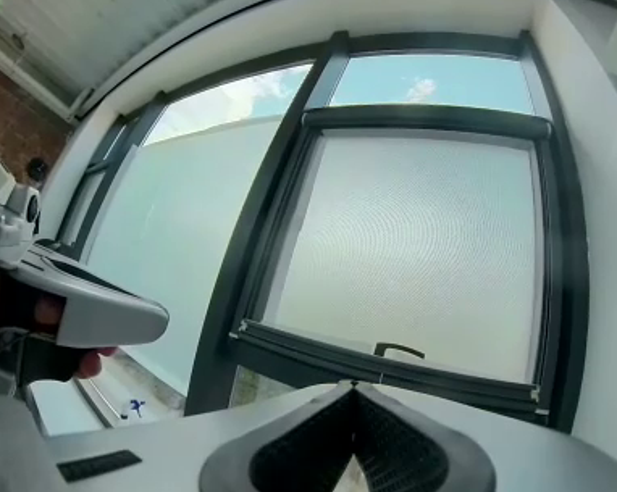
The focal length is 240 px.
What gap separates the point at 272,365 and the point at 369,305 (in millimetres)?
308

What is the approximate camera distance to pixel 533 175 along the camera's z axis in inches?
21.42

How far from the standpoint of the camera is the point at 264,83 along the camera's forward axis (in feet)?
4.312

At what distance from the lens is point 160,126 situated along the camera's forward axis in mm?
1737

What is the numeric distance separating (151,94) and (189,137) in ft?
3.876

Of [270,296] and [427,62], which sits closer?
[270,296]

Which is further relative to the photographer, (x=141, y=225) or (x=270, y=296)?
(x=141, y=225)

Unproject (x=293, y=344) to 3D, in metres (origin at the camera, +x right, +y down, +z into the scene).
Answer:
(-0.045, 0.257, 0.614)

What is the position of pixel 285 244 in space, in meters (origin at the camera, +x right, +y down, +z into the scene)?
(-0.078, -0.006, 0.811)

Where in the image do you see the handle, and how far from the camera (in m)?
(398, 350), 0.535 m

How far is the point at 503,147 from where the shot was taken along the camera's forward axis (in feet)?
2.066

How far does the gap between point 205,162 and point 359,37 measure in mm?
1030

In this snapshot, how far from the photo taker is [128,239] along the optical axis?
1.303 m

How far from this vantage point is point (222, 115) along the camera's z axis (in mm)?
1344

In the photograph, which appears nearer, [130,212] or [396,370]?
[396,370]

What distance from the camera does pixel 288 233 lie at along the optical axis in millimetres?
820

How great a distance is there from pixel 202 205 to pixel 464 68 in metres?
1.329

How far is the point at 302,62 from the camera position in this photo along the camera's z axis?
1237mm
